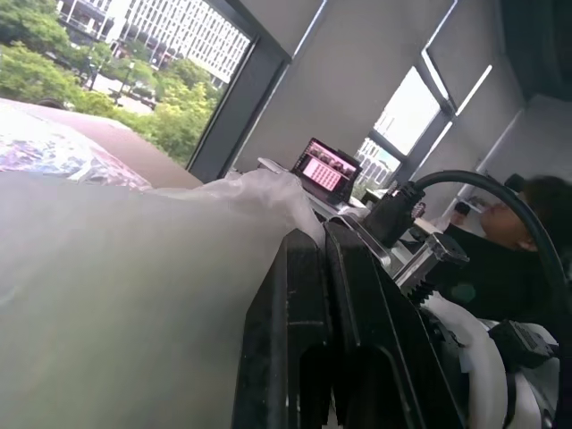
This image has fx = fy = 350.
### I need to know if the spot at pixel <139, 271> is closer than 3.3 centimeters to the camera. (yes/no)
No

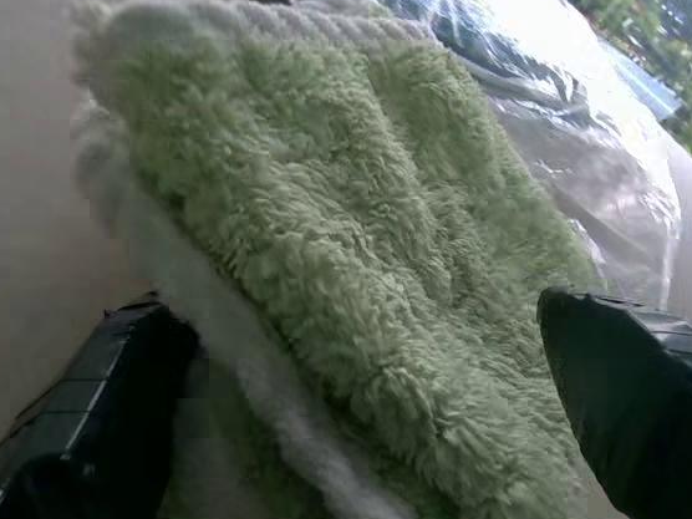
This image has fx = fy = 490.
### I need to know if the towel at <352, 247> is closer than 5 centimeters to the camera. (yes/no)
No

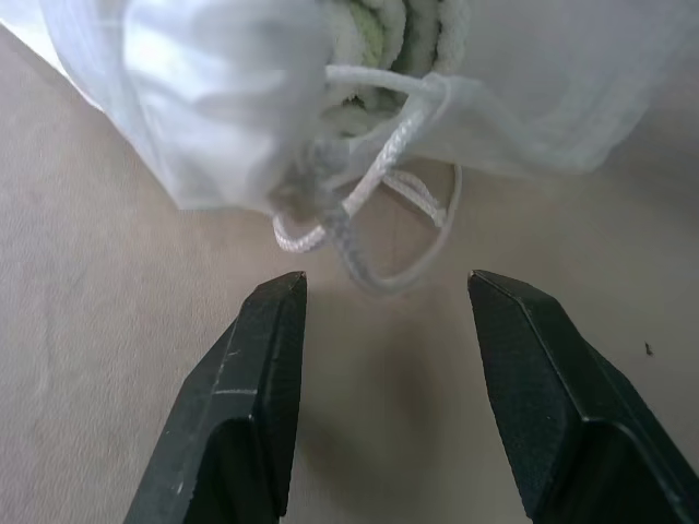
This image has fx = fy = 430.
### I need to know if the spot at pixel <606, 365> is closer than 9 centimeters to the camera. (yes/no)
Yes

